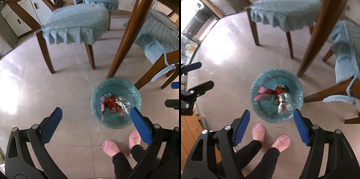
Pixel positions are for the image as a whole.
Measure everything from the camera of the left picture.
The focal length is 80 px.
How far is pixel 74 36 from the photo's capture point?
331 mm

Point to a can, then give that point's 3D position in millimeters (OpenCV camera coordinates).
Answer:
(111, 104), at (130, 91, 481)

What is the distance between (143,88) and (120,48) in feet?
1.534

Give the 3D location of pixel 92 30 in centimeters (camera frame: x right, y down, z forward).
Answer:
(0.7, -26.0, 30.9)

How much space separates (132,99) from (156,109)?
0.423 m

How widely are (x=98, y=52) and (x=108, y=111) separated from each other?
55.0 centimetres

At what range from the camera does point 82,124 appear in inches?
23.70

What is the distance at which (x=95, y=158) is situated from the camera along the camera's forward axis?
1.708 feet

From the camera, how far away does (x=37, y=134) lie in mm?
59

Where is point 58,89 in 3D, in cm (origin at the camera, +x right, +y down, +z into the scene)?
(-26.1, 0.3, 68.1)

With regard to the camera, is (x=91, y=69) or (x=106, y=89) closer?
(x=106, y=89)

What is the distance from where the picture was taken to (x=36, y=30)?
332mm

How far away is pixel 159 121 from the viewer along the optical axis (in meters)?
0.543

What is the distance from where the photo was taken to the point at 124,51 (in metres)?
0.353

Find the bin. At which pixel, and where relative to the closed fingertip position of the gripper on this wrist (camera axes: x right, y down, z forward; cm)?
[136,95], offset (22.3, 0.1, 24.3)

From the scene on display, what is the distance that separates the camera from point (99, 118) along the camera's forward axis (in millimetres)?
360

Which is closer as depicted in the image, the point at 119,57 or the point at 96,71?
the point at 119,57

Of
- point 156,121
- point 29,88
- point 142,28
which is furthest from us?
point 29,88
